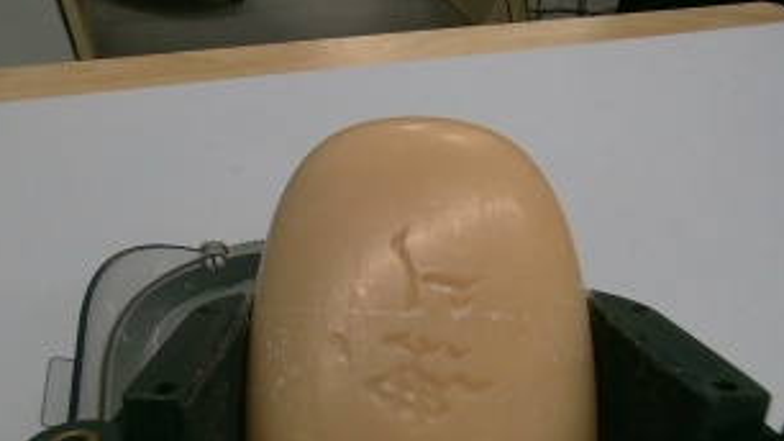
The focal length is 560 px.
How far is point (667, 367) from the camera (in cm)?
7.4
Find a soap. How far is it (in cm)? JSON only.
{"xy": [421, 396], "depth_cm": 7.7}
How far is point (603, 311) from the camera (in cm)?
8.9
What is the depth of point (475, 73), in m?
0.388
